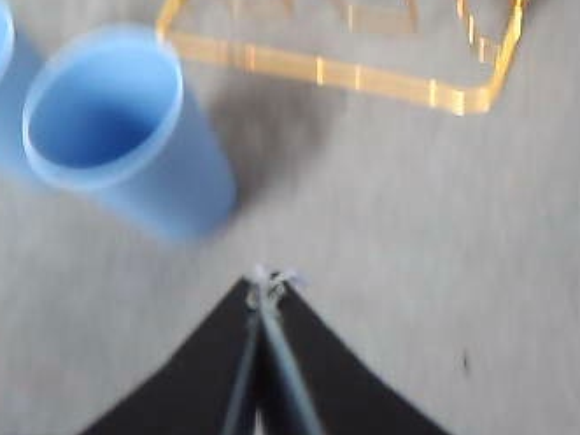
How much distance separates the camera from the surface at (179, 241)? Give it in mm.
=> 445 millimeters
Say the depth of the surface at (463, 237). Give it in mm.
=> 398 millimeters
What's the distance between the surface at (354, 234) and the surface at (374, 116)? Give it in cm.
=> 7 centimeters
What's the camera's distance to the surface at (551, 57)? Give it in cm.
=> 42 centimeters
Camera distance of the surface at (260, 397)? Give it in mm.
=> 118 millimeters
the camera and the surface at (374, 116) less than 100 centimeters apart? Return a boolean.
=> true
